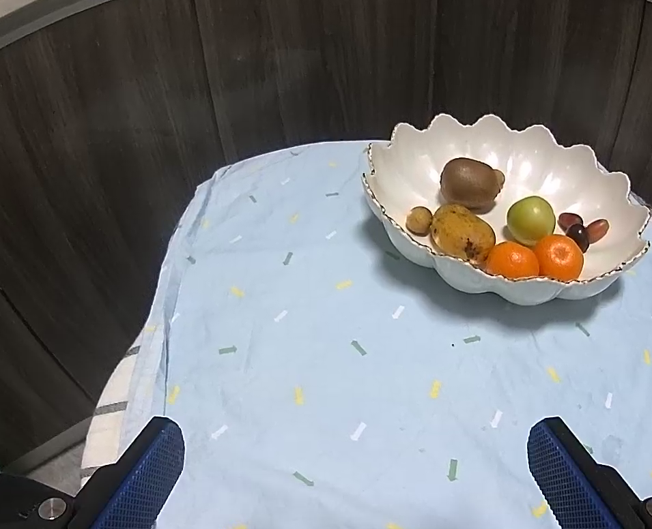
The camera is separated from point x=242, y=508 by 8.8 in.
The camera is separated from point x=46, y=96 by 15.9 in.
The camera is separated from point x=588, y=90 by 19.4 in.
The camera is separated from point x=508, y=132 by 17.8 in.
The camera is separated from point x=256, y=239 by 16.4 in.
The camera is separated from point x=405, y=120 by 30.7 in.
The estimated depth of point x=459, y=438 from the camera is 9.7 in.
